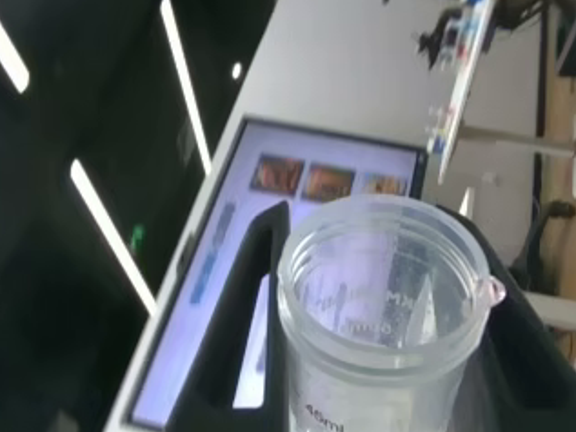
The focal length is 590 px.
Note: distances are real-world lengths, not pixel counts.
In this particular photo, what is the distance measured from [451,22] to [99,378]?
4.131 metres

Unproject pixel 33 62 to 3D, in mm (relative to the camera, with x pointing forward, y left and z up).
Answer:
(4158, 1740, 1049)

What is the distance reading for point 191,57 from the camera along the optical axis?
5743 mm

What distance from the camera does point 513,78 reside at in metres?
4.321

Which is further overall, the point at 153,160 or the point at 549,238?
the point at 153,160

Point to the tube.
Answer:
(375, 378)

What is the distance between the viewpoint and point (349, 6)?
183.04 inches

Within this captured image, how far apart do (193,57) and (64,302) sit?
2601 millimetres

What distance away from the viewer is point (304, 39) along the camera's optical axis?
4.530 meters

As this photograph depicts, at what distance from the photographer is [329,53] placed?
14.517ft

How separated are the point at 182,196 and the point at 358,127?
244.8 centimetres

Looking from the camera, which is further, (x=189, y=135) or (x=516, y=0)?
(x=189, y=135)

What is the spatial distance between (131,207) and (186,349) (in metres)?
2.604

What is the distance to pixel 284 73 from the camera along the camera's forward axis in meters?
4.372

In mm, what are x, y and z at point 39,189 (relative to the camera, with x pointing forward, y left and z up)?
(4352, 1802, 186)

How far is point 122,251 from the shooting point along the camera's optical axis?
524.8cm

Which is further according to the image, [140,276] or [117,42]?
[140,276]

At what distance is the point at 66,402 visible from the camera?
4.904 metres
